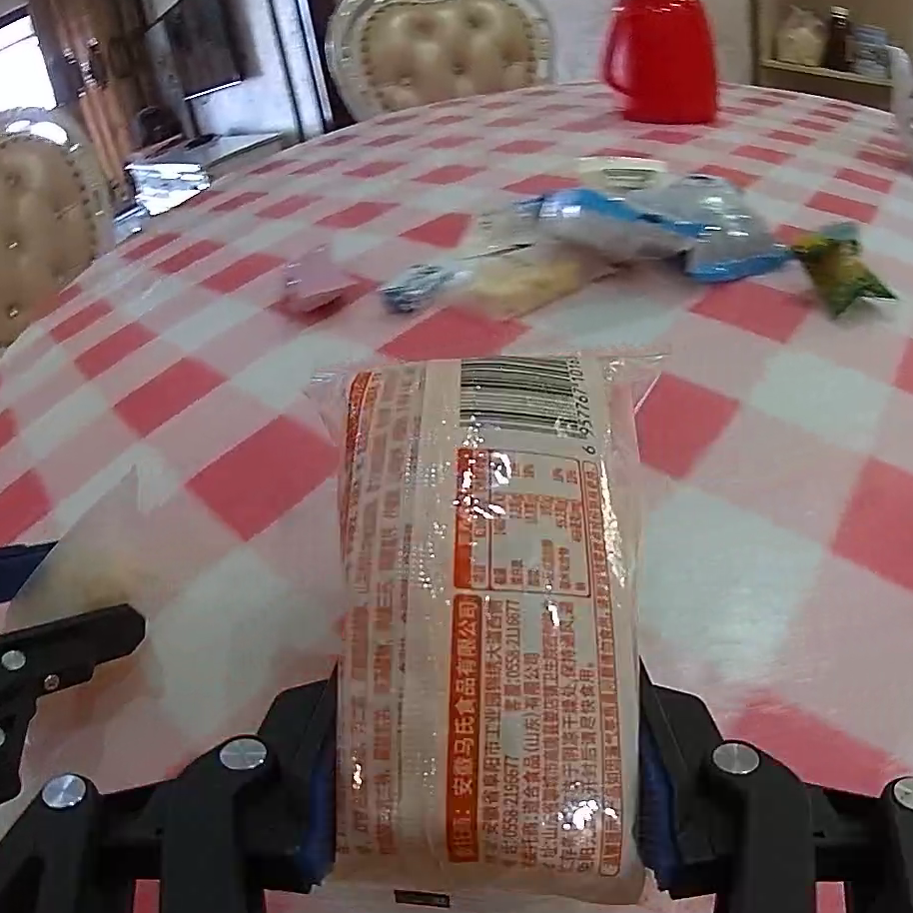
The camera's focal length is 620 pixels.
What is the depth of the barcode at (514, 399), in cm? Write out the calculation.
Real size ≈ 2.5 cm
Edges: (460, 399), (584, 399)
Size in the image = 584 - 460 = 124 px
Depth = focal length * real size / size in the image = 620 * 2.5 / 124 = 12.5 cm
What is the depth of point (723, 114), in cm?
66.2
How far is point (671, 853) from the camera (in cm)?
6.4
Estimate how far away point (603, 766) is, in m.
0.081
